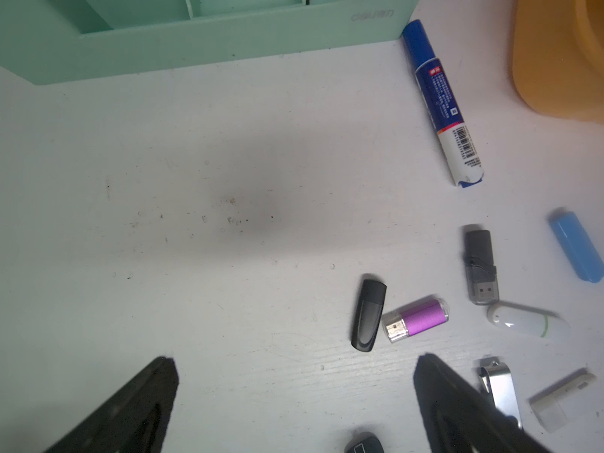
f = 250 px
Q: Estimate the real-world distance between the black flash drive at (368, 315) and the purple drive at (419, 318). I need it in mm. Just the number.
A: 41
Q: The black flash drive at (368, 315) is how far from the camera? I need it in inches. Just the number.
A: 7.9
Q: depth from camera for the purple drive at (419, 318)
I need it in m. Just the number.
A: 0.201
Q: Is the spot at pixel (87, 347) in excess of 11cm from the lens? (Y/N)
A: Y.
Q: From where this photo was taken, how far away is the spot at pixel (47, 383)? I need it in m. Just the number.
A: 0.212
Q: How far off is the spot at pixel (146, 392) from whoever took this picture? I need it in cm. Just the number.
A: 7.8
